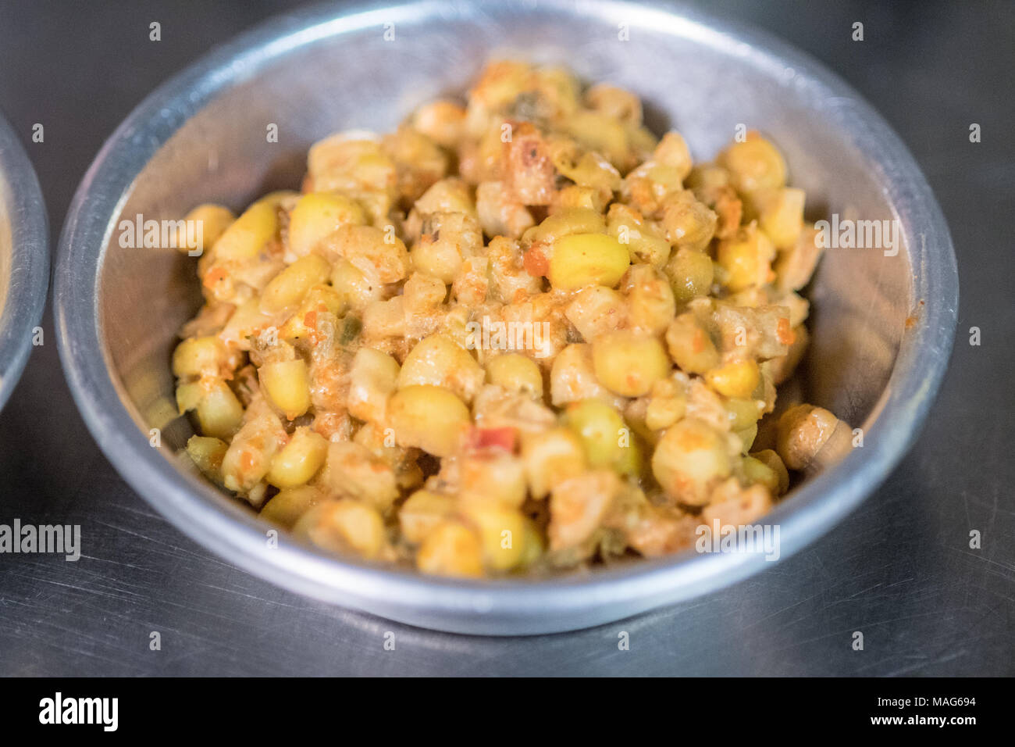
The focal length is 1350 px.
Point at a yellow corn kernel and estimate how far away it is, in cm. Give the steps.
Location: (343, 527)
Edges: (297, 521), (384, 534)
Size in the image = sqrt((384 - 297)**2 + (534 - 521)**2) = 88 px
Physical size ~ 1.0 cm
Depth = focal length * physical size / size in the image = 1350 * 1.0 / 88 = 15.3 cm
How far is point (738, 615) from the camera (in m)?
0.169
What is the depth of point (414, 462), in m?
0.167
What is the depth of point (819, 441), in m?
0.171
